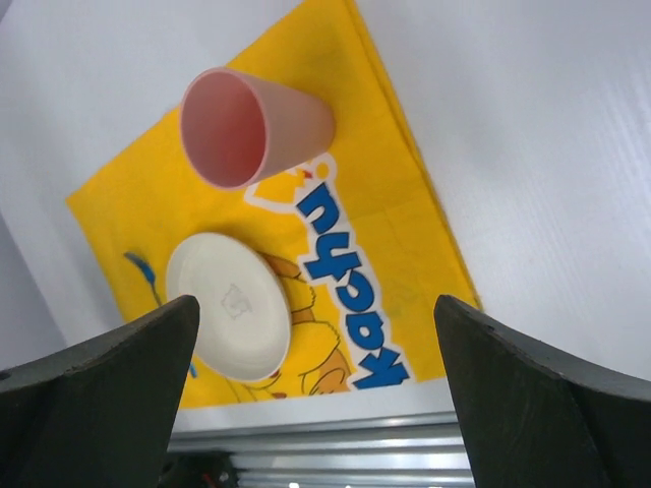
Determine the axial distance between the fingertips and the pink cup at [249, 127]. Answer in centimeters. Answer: 23.9 cm
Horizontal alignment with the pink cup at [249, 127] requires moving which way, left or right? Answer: Left
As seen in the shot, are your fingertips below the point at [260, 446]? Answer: No
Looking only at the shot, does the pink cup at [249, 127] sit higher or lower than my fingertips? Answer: Higher
